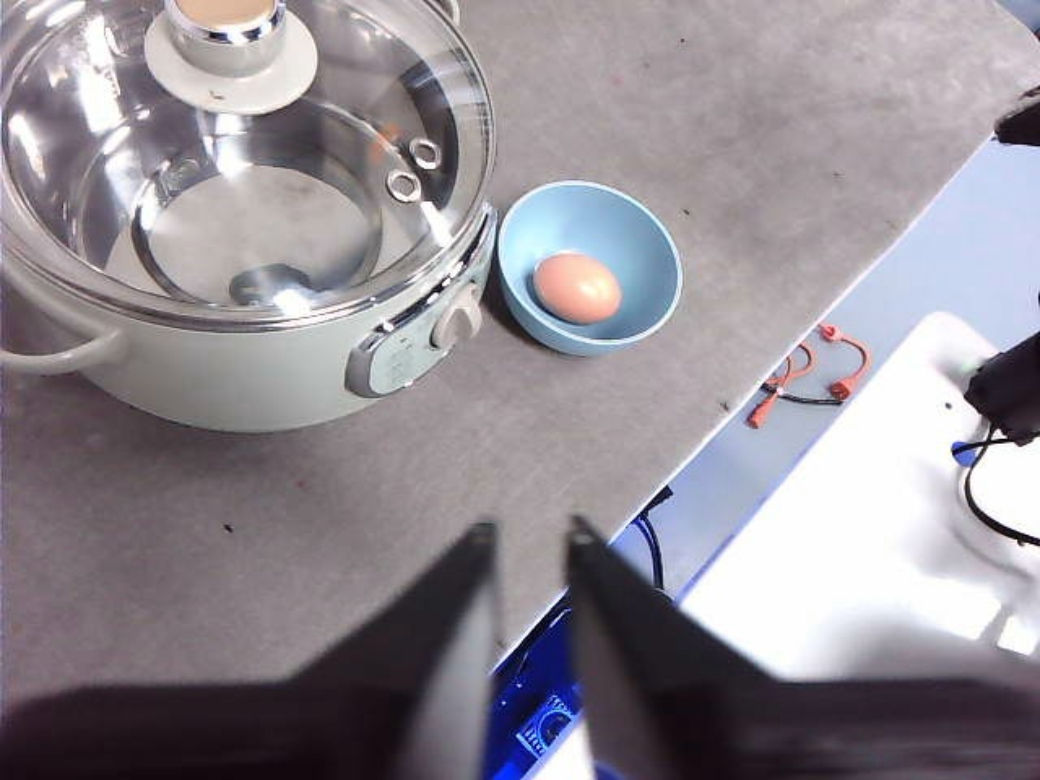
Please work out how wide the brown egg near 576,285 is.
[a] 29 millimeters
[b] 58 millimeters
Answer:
b
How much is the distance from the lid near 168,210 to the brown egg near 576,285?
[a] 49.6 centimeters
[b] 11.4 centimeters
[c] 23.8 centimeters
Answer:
c
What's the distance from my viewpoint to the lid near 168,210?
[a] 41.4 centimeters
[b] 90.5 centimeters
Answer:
a
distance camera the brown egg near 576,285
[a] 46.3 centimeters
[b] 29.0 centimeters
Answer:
a
